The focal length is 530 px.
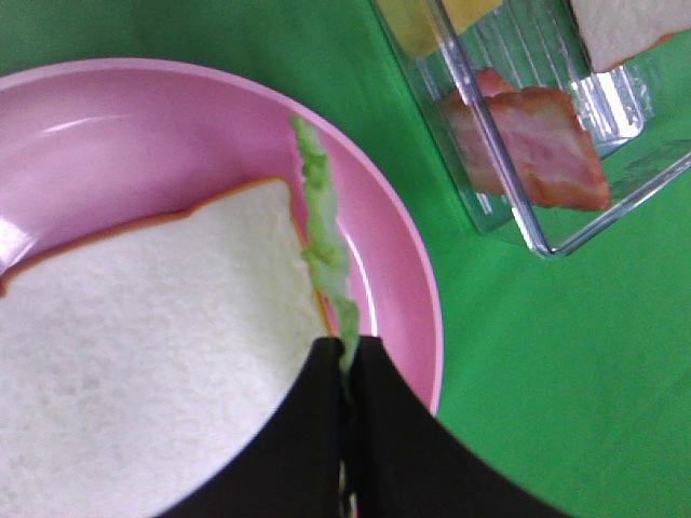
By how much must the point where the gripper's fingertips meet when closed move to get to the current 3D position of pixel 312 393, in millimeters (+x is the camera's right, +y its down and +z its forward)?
(-5, -5, -30)

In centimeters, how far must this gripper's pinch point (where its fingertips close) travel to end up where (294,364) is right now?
7.8

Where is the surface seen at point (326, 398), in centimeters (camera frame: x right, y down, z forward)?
(-0.3, 2.7, 8.9)

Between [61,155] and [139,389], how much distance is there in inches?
3.24

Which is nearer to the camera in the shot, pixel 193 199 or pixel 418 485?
pixel 418 485

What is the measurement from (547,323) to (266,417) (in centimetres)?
15.5

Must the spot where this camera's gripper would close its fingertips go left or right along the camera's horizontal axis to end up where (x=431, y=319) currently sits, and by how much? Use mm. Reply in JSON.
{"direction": "right", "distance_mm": 36}

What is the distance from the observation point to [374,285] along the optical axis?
219mm

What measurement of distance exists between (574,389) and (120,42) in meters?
0.266

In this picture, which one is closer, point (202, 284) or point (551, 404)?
point (202, 284)

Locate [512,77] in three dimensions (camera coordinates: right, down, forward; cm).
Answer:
(8.3, -7.7, 26.2)

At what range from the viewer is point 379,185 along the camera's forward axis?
20.1 centimetres

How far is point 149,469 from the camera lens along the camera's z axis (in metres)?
0.181

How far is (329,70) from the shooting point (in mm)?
228

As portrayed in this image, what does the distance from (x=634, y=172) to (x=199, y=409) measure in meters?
0.224

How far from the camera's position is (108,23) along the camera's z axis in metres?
0.197

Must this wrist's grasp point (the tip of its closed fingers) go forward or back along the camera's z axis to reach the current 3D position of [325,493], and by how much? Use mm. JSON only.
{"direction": "back", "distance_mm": 57}

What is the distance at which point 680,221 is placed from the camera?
0.304 m

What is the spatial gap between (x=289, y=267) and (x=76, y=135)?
0.084m

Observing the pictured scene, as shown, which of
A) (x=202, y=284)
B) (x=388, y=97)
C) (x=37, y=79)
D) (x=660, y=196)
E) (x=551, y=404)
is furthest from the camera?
(x=660, y=196)

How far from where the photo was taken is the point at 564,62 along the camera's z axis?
0.273 m

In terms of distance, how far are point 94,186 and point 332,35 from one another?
114 millimetres

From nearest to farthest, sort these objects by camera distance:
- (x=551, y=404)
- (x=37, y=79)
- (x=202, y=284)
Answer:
(x=37, y=79) → (x=202, y=284) → (x=551, y=404)

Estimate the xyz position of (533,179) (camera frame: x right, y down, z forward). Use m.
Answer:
(0.069, -0.020, 0.195)

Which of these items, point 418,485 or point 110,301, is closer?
point 418,485

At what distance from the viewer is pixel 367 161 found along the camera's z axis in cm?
19.8

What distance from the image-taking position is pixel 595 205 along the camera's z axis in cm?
16.7
